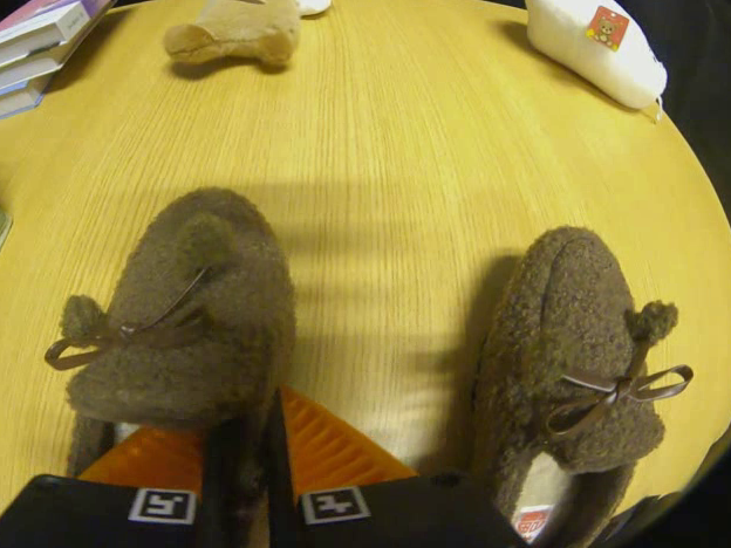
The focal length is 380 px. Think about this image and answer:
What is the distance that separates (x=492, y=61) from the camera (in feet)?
1.138

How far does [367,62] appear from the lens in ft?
1.036

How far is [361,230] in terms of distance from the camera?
0.220 m

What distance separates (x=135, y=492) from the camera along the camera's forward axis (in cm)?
6.0

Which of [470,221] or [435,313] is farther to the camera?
[470,221]

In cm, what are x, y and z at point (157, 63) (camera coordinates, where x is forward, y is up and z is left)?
(30.0, 25.4, 20.2)

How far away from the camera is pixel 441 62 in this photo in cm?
33.1

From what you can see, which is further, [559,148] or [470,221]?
[559,148]

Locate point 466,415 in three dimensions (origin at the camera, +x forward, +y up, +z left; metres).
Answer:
(0.175, -0.079, -0.054)

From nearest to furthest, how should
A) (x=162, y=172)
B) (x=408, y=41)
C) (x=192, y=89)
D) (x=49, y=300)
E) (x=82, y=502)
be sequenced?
(x=82, y=502) → (x=49, y=300) → (x=162, y=172) → (x=192, y=89) → (x=408, y=41)

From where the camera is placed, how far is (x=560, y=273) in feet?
0.462

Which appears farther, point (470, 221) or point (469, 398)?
point (470, 221)

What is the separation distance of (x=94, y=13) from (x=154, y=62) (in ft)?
0.346

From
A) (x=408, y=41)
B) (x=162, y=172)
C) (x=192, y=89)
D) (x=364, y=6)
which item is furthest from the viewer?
(x=364, y=6)

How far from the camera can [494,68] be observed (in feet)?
1.110

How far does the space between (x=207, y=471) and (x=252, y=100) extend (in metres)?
0.298

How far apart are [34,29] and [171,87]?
160 millimetres

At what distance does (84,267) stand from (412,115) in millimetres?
268

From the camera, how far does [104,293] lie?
181mm

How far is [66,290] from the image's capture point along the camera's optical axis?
0.178 metres

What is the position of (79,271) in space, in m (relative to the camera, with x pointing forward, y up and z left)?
(0.185, -0.002, 0.170)

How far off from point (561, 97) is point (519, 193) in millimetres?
194

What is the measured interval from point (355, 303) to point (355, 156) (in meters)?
0.119
